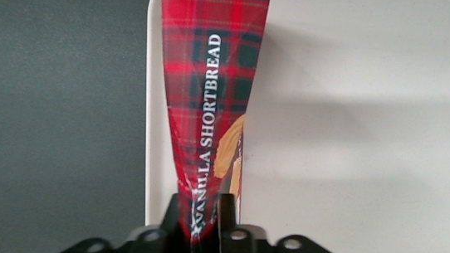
the tray located at x=372, y=118 lateral offset from the fingertips: right 12cm
the tray located at x=372, y=118 depth along approach from fingertips: 7cm
the red cookie box located at x=210, y=109 alignment move from the tool axis: right 1cm / up 6cm
wrist cam up-down from the gripper's centerline to the tray located at x=372, y=118: up 3cm
